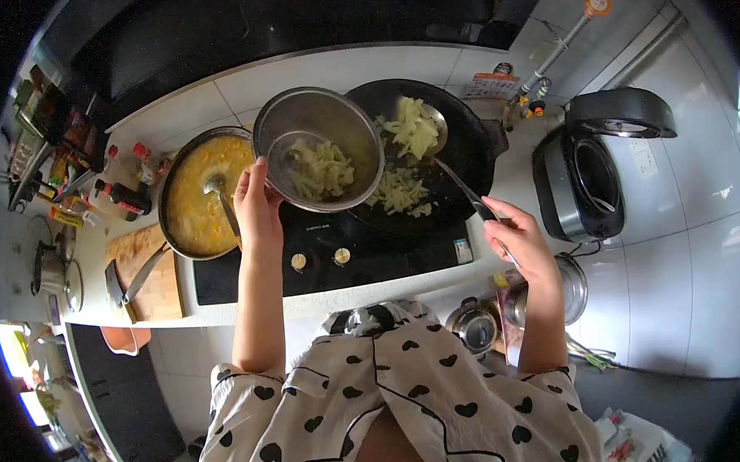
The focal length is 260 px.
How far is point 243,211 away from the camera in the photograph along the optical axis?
0.29 meters

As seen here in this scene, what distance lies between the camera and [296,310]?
0.60 m

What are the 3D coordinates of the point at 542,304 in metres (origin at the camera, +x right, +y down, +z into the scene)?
(0.223, 0.096, 0.270)

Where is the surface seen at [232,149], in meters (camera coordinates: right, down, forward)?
(-0.317, -0.186, 0.509)

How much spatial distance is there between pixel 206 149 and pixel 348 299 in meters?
0.51

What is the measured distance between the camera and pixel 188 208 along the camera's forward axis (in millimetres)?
476

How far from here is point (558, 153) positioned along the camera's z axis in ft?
1.73

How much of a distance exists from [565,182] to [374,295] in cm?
57.4

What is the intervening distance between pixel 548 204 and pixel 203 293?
3.245ft

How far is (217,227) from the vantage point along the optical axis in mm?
483

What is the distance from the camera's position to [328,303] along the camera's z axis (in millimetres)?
601

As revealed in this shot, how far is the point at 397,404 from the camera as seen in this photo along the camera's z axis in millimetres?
198

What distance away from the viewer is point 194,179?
1.602 feet

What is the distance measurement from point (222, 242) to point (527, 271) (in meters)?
0.55

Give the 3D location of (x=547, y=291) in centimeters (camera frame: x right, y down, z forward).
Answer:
(22.3, 7.7, 26.2)

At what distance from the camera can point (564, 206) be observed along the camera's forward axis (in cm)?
52.5
